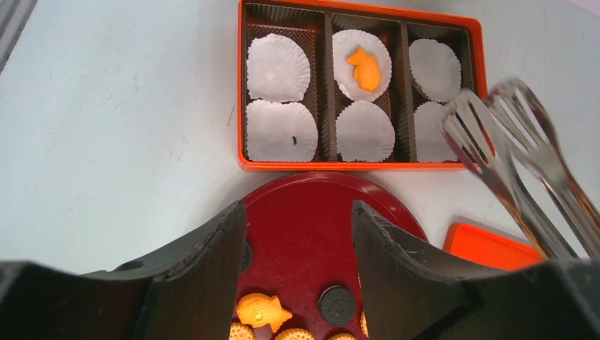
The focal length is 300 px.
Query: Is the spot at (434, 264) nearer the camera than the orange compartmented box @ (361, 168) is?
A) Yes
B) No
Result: A
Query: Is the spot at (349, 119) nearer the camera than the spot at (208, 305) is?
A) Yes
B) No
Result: B
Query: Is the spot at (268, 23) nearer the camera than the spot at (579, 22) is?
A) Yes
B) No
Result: A
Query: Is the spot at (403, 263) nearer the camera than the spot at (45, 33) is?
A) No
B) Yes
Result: B
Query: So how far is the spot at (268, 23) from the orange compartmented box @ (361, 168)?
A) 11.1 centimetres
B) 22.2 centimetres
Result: B
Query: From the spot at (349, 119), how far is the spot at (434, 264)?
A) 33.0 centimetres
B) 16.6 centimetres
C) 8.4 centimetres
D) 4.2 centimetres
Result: A
